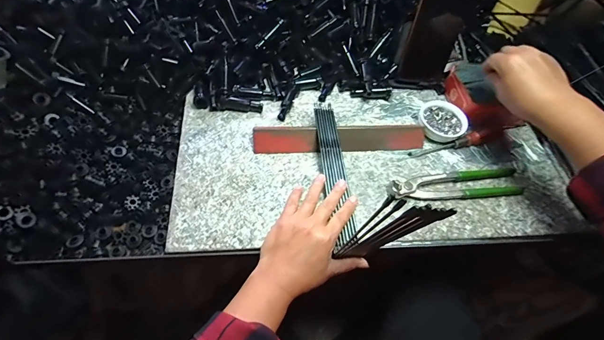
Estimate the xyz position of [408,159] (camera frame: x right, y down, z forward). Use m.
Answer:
(0.162, -0.017, 0.494)

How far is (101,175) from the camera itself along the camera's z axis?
0.418 meters

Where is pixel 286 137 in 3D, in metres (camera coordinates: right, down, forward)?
(-0.023, -0.049, 0.475)

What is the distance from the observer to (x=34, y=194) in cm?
38.1

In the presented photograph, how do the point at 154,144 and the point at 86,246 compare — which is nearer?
the point at 86,246

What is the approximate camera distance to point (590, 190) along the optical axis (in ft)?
1.182

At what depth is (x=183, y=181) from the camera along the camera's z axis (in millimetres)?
434

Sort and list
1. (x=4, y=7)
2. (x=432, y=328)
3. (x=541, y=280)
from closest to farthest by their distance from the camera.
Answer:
(x=4, y=7) < (x=432, y=328) < (x=541, y=280)

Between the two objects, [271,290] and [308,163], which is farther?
[308,163]

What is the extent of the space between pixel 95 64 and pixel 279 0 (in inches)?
12.12

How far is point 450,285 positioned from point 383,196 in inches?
14.11

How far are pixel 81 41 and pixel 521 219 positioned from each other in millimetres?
664

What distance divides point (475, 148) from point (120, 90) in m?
0.552

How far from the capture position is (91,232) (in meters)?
0.402

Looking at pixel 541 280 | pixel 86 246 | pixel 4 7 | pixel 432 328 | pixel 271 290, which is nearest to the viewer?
pixel 271 290

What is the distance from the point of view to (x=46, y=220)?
14.82 inches

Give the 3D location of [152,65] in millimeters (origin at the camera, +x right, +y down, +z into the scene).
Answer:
(-225, -157, 474)

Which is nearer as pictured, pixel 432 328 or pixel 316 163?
pixel 316 163

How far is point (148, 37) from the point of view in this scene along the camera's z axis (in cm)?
47.1

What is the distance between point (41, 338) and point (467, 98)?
126.4cm

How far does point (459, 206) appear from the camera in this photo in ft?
1.509

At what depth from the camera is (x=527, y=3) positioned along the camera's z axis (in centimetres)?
69.2

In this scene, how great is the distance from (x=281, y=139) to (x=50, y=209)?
0.308 metres
